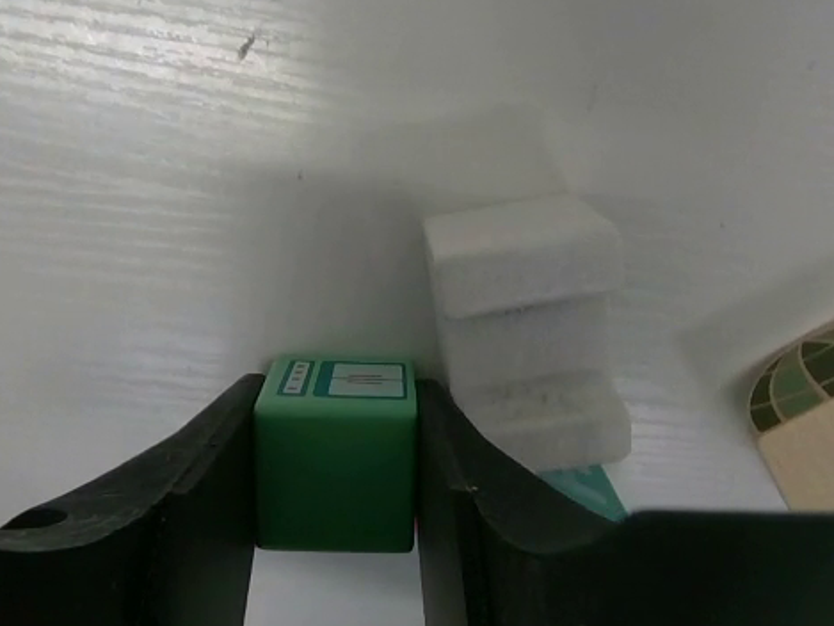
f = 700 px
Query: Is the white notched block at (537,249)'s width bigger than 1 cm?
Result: Yep
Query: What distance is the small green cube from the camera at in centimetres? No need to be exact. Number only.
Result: 13
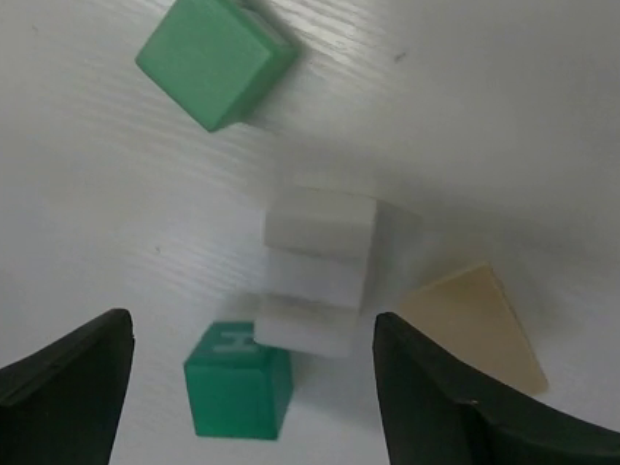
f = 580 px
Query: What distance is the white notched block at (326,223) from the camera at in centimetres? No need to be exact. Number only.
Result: 18
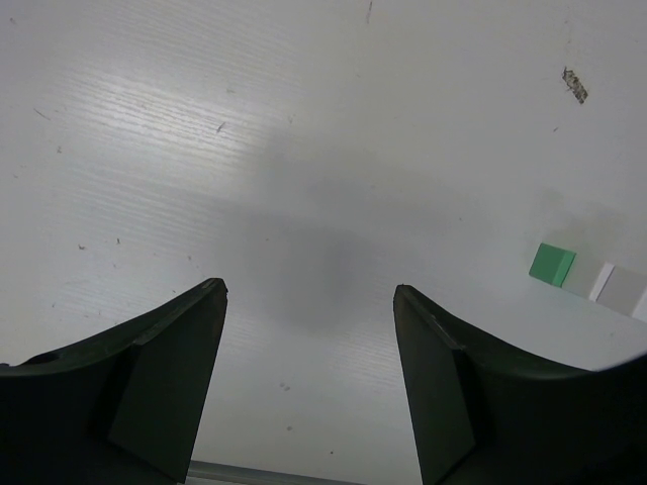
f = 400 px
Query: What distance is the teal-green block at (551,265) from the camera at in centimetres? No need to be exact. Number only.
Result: 32
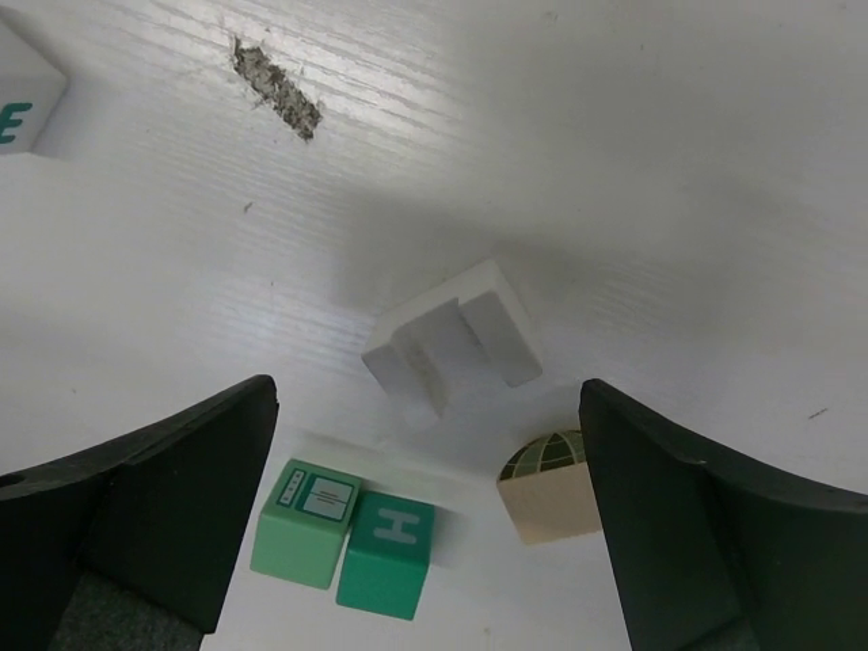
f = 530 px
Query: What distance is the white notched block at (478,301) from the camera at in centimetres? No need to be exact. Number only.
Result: 16
